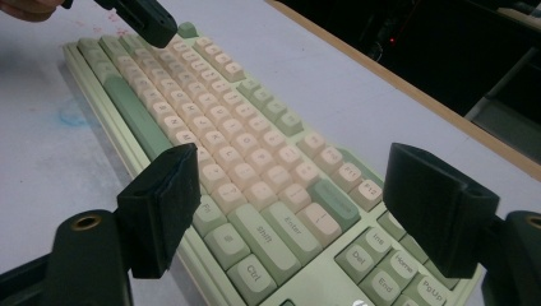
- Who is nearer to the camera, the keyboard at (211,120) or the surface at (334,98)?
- the keyboard at (211,120)
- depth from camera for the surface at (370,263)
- 16.1 centimetres
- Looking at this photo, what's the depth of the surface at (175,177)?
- 7.8 centimetres
